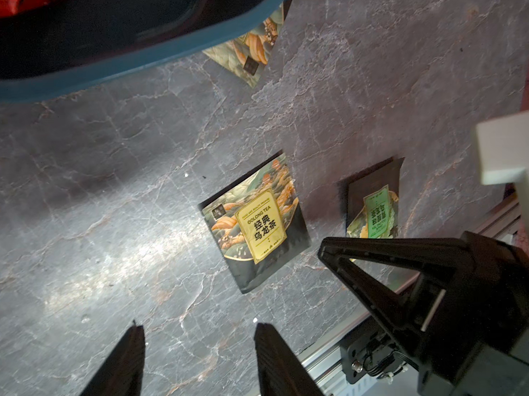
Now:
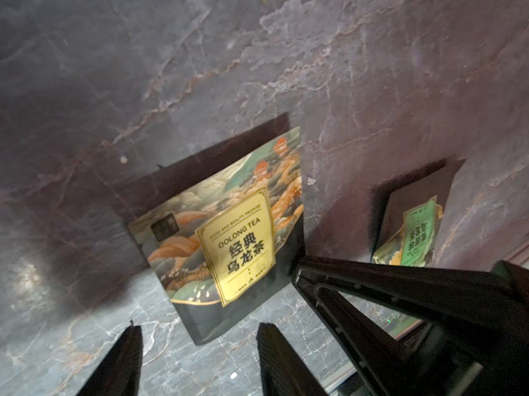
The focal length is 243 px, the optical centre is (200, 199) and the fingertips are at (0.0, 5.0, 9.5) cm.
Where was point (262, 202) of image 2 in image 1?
[270, 196]
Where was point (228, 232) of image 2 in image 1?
[252, 214]
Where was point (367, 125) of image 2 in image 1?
[324, 143]
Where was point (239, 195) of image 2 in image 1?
[256, 193]
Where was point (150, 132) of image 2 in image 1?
[199, 159]
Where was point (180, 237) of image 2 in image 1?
[226, 217]
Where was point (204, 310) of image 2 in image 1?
[243, 265]
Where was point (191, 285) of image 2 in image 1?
[235, 246]
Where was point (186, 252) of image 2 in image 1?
[230, 226]
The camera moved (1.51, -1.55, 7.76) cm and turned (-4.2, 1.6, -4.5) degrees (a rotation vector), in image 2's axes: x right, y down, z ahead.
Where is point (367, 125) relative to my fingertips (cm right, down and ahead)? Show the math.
Match in image 1: (324, 143)
Lens distortion: small
Corrected for the turn = (324, 143) rotated by (4.2, -1.6, 4.5) degrees = (322, 135)
Shift in x = 322 - 367 = -45 px
Pixels from centre = 322 - 200 = 122 px
Depth = (focal length * move right - pixels from centre * move ahead) / shift = (243 * 1.51 - 122 * 7.76) / (-45) = (366.93 - 946.72) / (-45) = -579.79 / (-45) = 12.9 cm
Right of the camera ≈ 8.9 cm
Down from the camera ≈ -3.7 cm
Offset = (right, down, depth) - fingertips = (8.9, -3.7, 12.9) - (0.0, 5.0, 9.5) = (8.9, -8.7, 3.4) cm
Would closing now pinch that exact spot? no
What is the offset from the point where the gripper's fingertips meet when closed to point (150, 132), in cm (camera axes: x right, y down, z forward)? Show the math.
Match in image 1: (199, 159)
Lens distortion: small
Corrected for the turn = (199, 159) rotated by (4.2, -1.6, 4.5) degrees = (196, 140)
Shift in x = 196 - 150 = 46 px
Pixels from centre = 196 - 200 = -4 px
Depth = (focal length * move right - pixels from centre * move ahead) / shift = (243 * 1.51 - (-4) * 7.76) / 46 = (366.93 - (-31.04)) / 46 = 397.97 / 46 = 8.7 cm
Right of the camera = (x - centre x) * depth / focal length = (150 - 200) * 8.7 / 243 = -1.8 cm
Down from the camera = (y - centre y) * depth / focal length = (132 - 199) * 8.7 / 243 = -2.4 cm
Offset = (right, down, depth) - fingertips = (-1.8, -2.4, 8.7) - (0.0, 5.0, 9.5) = (-1.8, -7.4, -0.8) cm
Would closing now pinch that exact spot? no
